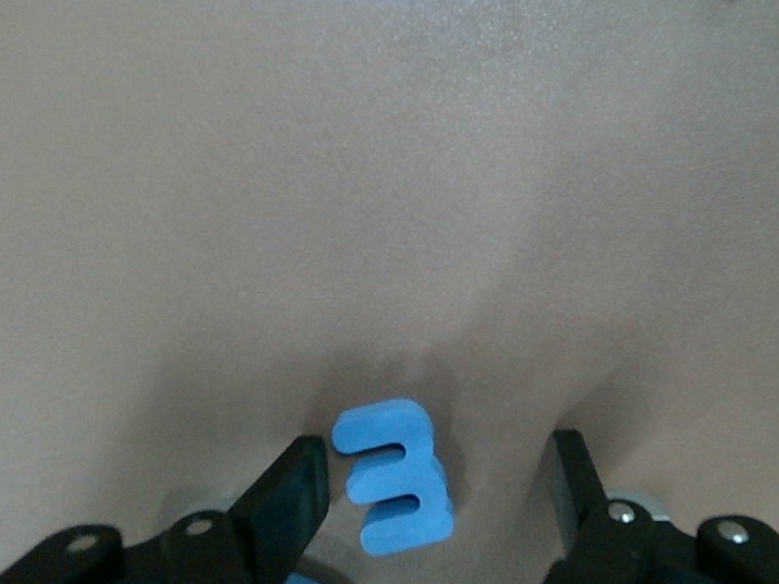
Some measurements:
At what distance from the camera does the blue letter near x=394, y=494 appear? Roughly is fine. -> I'd estimate 14 centimetres.
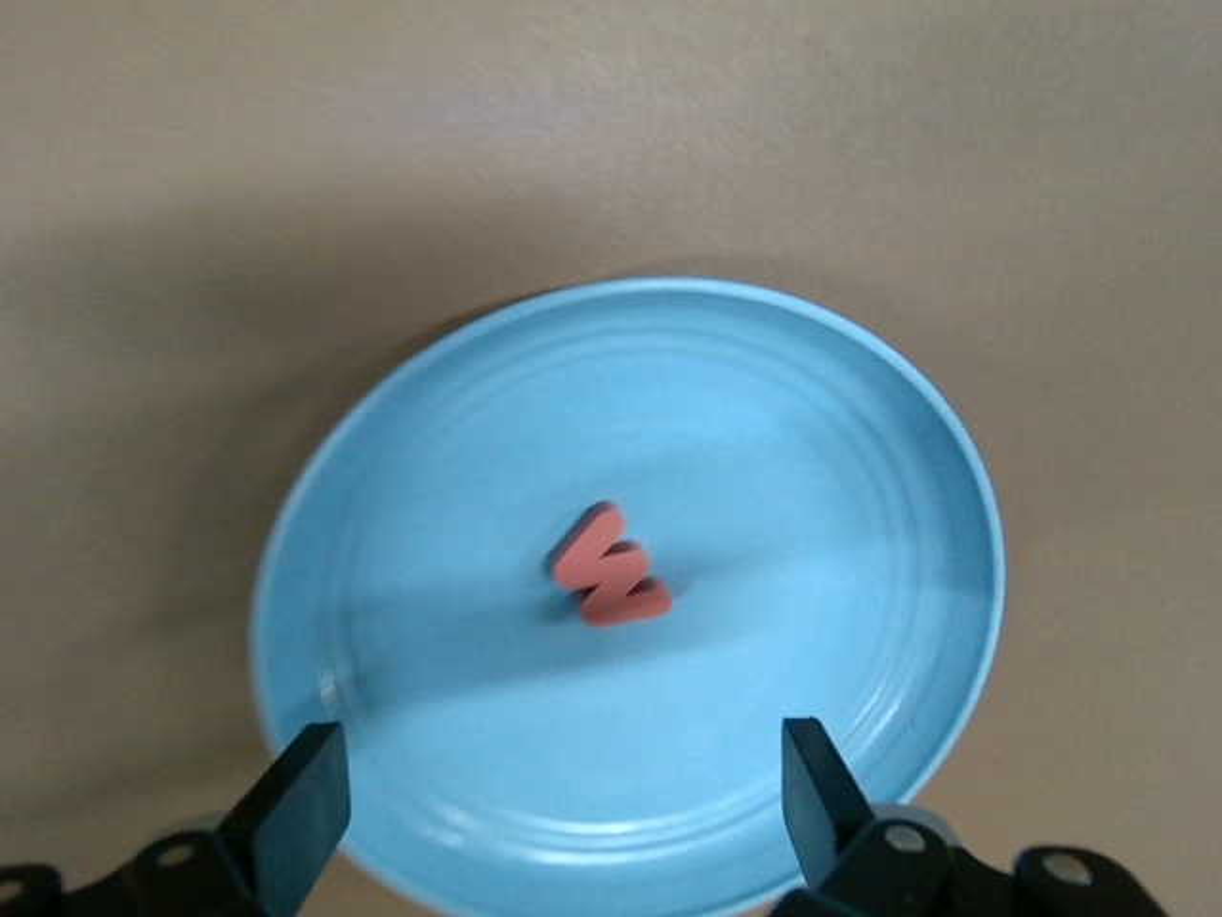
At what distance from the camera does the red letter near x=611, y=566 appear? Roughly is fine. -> I'd estimate 20 centimetres.
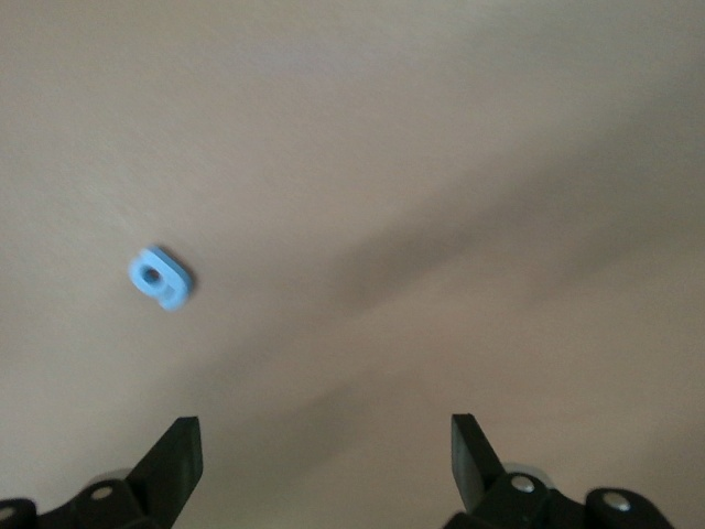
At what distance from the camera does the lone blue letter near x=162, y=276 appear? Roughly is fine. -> I'd estimate 24 centimetres.
